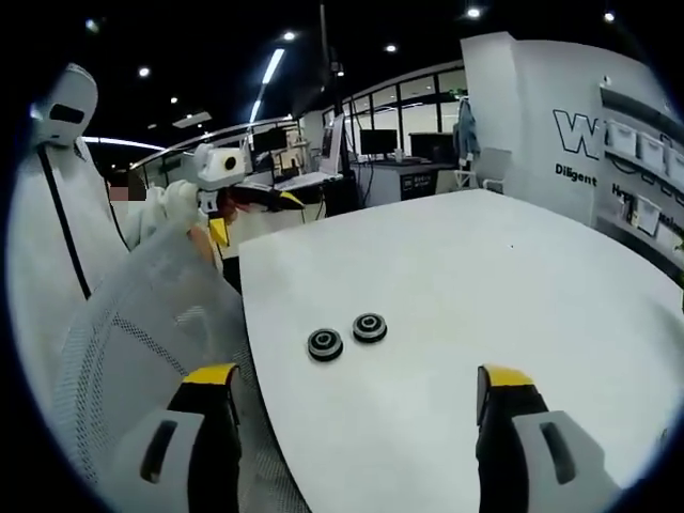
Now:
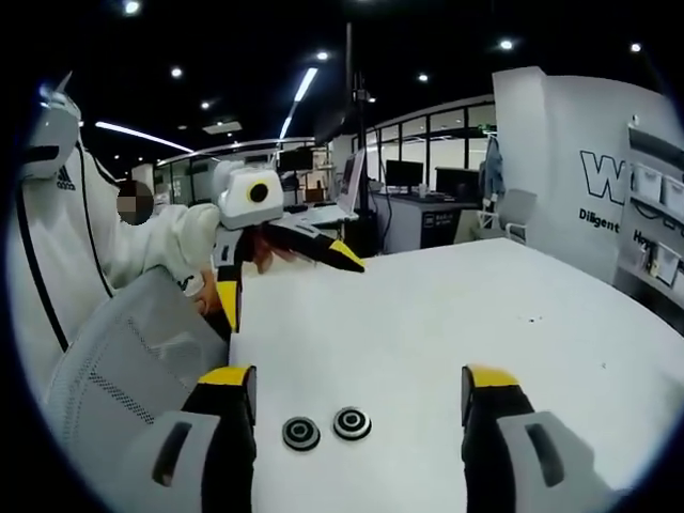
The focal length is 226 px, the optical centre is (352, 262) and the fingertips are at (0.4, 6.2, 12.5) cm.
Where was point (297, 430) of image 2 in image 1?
[322, 339]
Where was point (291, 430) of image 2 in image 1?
[316, 339]
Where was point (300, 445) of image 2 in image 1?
[325, 353]
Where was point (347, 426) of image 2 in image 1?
[366, 328]
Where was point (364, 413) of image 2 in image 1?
[379, 317]
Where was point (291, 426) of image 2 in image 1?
[315, 337]
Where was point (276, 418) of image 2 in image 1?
[297, 338]
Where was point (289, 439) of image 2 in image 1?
[314, 349]
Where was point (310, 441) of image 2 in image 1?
[334, 349]
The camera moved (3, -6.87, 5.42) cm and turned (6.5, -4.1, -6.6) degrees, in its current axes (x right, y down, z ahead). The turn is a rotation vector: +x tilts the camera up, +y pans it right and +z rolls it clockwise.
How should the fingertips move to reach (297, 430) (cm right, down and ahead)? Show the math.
Match in image 1: (322, 339)
Lens distortion: too large to triangulate
Depth by eye ≈ 19.6 cm
Right of the camera ≈ -6.2 cm
Down from the camera ≈ 18.8 cm
Offset = (right, down, depth) - fingertips = (-6.2, 18.8, 19.6) - (0.4, 6.2, 12.5) = (-6.6, 12.6, 7.1) cm
Would the fingertips close on that exact spot? no
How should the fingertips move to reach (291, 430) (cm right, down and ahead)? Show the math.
Match in image 1: (316, 339)
Lens distortion: too large to triangulate
Depth by eye ≈ 19.6 cm
Right of the camera ≈ -6.9 cm
Down from the camera ≈ 18.9 cm
Offset = (right, down, depth) - fingertips = (-6.9, 18.9, 19.6) - (0.4, 6.2, 12.5) = (-7.3, 12.7, 7.1) cm
Would the fingertips close on that exact spot? no
